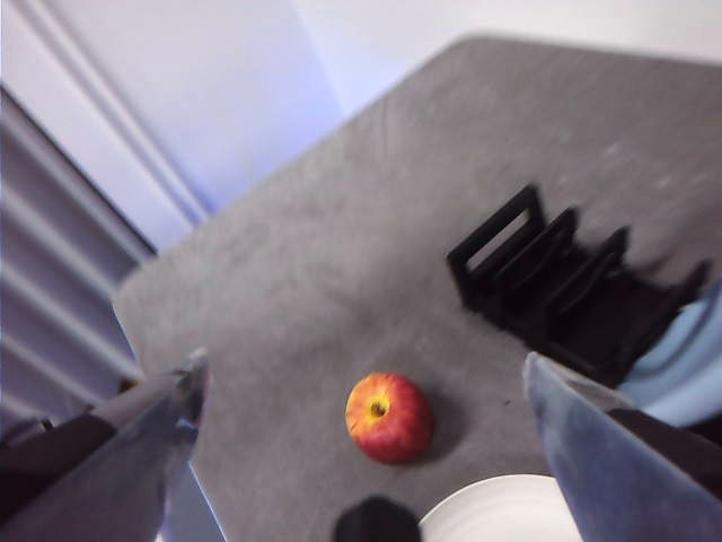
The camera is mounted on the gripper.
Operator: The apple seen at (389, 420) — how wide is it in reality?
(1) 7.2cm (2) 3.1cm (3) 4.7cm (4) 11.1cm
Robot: (1)
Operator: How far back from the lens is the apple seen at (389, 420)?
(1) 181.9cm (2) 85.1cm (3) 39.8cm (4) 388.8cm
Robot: (3)
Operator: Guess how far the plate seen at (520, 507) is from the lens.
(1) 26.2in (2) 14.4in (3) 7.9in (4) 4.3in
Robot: (2)
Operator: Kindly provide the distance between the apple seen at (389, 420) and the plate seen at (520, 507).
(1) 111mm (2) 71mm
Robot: (1)
